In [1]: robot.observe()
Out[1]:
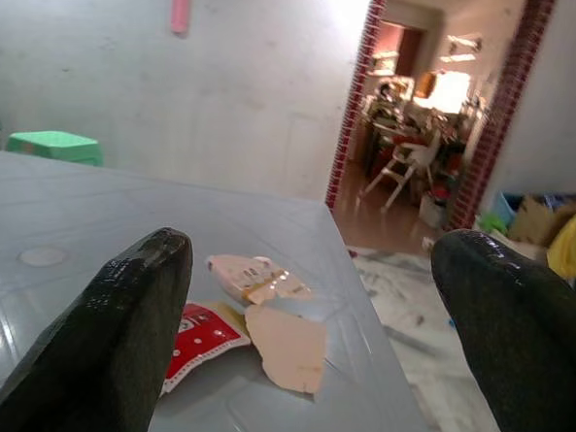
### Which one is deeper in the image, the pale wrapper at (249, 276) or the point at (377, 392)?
The pale wrapper at (249, 276) is the more distant one.

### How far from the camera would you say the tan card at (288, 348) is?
Maybe 0.339 meters.

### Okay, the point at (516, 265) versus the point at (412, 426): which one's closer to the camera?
It looks like the point at (516, 265) is nearer.

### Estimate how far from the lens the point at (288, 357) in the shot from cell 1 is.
The depth is 0.330 meters.

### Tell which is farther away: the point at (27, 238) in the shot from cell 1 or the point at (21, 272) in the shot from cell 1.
Looks like the point at (27, 238) in the shot from cell 1.

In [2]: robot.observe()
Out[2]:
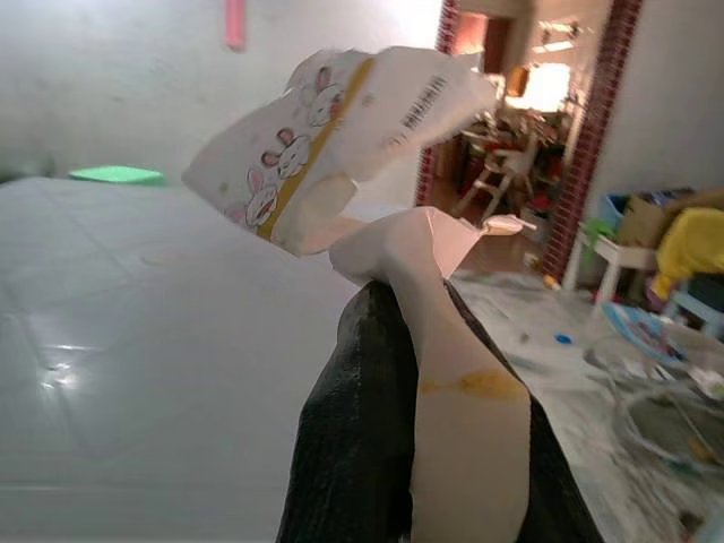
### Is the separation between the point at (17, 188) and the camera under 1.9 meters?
Yes

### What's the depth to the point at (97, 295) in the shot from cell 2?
I'd estimate 0.462 meters.

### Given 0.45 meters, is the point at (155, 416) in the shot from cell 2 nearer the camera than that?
Yes

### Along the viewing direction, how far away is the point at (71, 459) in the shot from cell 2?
That's 0.266 meters.

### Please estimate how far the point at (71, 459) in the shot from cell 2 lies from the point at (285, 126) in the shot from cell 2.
Looks like 0.242 meters.

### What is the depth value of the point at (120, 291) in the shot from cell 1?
0.067 meters.

